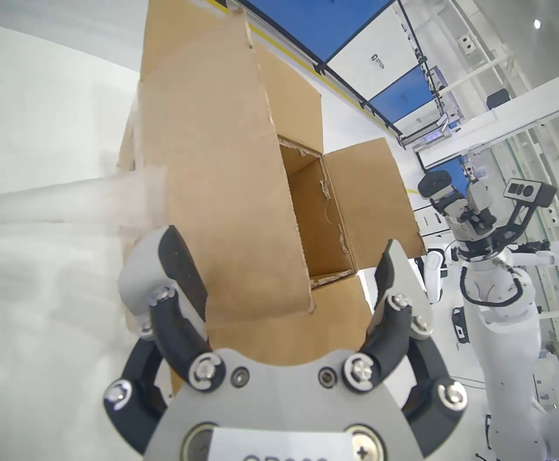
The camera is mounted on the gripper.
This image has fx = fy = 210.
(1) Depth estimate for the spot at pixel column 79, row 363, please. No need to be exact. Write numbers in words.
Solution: twenty-one centimetres
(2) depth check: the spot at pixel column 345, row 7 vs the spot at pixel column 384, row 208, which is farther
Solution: the spot at pixel column 345, row 7
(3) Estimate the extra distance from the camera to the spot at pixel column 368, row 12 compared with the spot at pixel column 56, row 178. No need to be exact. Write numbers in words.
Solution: one hundred seventy-seven centimetres
